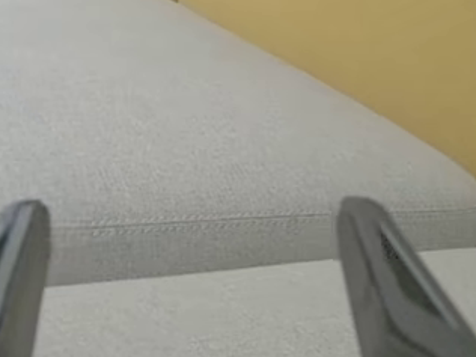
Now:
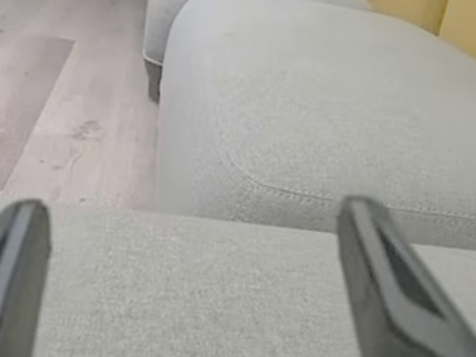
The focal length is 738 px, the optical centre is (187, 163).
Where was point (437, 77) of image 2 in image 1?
[171, 50]
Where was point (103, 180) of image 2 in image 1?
out of view
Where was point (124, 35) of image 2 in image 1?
out of view
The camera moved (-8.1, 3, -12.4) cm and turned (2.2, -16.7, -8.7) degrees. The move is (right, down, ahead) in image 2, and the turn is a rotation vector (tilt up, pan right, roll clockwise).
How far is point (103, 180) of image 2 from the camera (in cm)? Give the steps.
Match in image 1: out of view, so can't triangulate
Depth ≈ 141.0 cm
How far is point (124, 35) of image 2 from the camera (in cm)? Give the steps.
Match in image 1: out of view, so can't triangulate
Depth ≈ 256.5 cm
